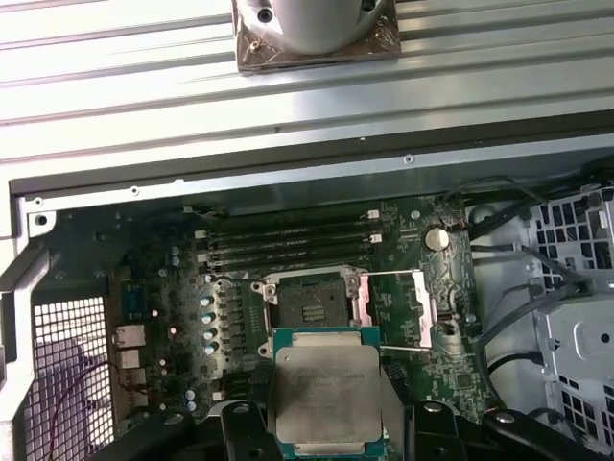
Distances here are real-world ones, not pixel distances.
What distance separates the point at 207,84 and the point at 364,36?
0.16 m

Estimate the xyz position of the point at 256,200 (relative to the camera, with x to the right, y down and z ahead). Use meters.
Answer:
(-0.038, -0.027, 0.301)

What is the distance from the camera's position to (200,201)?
281 mm

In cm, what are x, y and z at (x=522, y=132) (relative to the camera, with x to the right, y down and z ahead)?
(10.9, -5.1, 18.8)

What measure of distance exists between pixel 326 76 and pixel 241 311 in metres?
0.24

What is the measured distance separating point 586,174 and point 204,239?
1.019ft

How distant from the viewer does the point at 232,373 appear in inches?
12.85

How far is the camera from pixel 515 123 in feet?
0.62

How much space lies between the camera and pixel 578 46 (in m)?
0.37

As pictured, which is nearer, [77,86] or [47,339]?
[47,339]

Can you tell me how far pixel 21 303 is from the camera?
0.20 metres

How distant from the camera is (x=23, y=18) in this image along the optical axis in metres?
0.37

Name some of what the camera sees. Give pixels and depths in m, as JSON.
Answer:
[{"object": "cpu cover", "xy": [394, 309], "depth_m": 0.330}]

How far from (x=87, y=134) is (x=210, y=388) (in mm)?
268

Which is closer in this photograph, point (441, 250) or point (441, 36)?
point (441, 250)

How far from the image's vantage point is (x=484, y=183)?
326 millimetres

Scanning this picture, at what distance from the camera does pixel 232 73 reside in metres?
0.38
